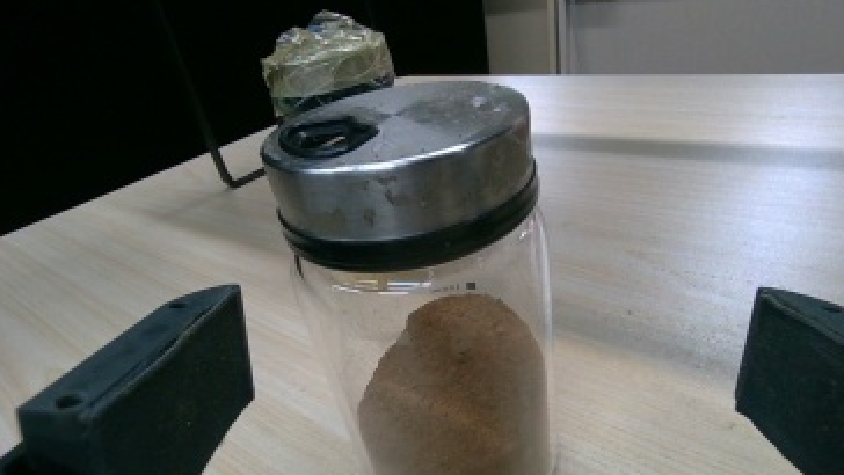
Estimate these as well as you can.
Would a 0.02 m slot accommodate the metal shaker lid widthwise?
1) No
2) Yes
1
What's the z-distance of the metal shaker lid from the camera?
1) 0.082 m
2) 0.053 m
1
